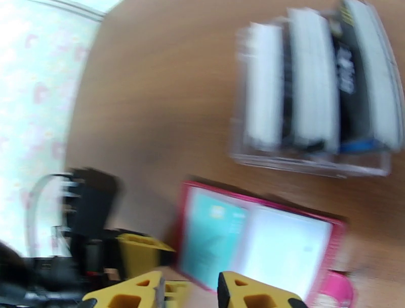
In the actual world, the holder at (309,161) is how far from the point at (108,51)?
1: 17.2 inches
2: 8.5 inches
1

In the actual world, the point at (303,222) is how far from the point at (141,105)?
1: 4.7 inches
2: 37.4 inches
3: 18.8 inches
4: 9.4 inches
4

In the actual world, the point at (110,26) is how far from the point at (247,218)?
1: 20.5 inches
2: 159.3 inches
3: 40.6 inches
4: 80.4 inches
1

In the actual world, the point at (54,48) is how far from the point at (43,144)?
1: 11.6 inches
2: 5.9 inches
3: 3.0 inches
1

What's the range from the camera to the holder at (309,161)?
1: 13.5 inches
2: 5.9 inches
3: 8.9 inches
2

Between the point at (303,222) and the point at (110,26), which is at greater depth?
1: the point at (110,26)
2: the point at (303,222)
1

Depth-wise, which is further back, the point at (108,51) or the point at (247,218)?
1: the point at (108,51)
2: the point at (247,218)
1

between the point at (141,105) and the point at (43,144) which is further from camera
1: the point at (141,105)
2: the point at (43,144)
2

